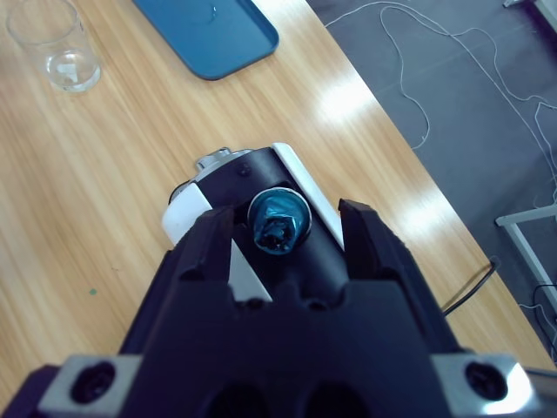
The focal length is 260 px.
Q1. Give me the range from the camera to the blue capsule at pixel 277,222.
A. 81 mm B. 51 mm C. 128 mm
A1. C

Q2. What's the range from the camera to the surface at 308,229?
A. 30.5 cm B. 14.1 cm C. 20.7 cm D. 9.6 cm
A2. B

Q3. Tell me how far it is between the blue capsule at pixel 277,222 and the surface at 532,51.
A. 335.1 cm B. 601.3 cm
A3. A

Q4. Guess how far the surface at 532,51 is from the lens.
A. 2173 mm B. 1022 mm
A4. A

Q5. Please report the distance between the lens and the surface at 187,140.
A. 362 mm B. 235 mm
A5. A

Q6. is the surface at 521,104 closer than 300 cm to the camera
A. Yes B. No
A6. A

